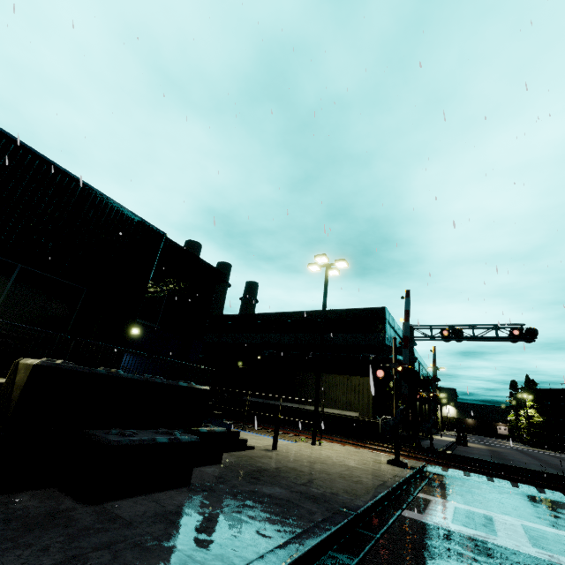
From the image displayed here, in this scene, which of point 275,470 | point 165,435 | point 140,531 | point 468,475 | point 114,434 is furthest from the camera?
point 468,475

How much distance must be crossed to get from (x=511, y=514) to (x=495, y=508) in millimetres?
450

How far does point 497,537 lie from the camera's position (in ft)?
19.4

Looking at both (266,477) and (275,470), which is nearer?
(266,477)

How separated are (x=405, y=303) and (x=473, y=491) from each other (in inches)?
292

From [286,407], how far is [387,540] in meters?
17.8

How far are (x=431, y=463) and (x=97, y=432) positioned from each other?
1413cm

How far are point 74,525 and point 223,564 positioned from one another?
195 centimetres

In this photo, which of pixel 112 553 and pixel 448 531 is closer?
pixel 112 553

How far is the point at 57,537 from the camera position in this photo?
3195mm

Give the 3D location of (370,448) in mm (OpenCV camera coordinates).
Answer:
(4506, 8492, 14492)

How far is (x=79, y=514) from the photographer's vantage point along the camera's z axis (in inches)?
149

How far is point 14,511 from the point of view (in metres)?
3.61

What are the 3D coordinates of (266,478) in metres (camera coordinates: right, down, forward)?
(-0.39, 4.72, 6.82)

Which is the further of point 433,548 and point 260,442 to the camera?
point 260,442

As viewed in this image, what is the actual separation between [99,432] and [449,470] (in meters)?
14.1

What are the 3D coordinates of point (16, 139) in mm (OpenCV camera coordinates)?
(-6117, -3277, 6492)

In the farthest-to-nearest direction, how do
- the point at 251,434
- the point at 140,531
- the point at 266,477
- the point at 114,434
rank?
the point at 251,434 → the point at 266,477 → the point at 114,434 → the point at 140,531

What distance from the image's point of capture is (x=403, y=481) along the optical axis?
8.84m

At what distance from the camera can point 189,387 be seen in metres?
6.94

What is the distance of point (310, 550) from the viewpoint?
3.73 m

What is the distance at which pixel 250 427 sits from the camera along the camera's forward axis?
709 inches

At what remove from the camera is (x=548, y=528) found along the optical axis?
701 cm
